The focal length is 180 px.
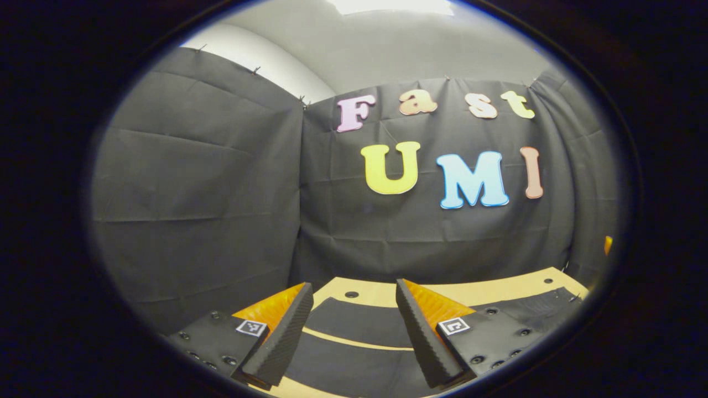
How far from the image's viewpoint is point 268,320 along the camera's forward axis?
7.1 cm
